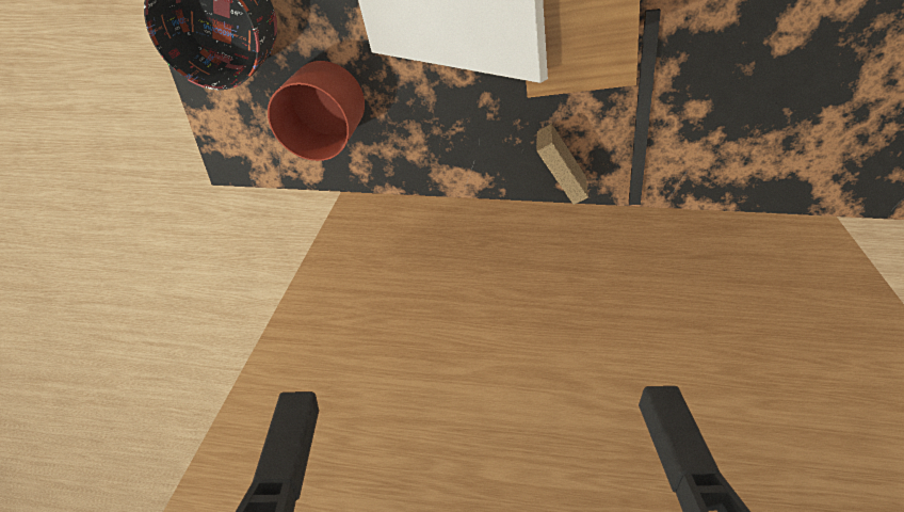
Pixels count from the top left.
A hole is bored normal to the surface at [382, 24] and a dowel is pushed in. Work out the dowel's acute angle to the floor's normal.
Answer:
40 deg
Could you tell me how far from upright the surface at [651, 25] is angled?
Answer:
90 deg
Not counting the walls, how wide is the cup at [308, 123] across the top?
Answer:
3.1 inches
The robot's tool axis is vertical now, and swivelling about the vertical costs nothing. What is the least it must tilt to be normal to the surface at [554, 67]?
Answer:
0 deg
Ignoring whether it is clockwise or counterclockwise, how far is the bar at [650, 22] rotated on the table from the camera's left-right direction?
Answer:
82 deg
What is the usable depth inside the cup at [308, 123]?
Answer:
2.2 inches
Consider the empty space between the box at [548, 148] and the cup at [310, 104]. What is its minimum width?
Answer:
7.4 inches
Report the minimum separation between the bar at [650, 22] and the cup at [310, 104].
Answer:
11.1 inches
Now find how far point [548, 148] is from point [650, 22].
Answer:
5.6 inches
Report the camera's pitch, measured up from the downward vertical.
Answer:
40 deg
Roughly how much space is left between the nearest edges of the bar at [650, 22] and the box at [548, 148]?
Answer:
1.9 inches
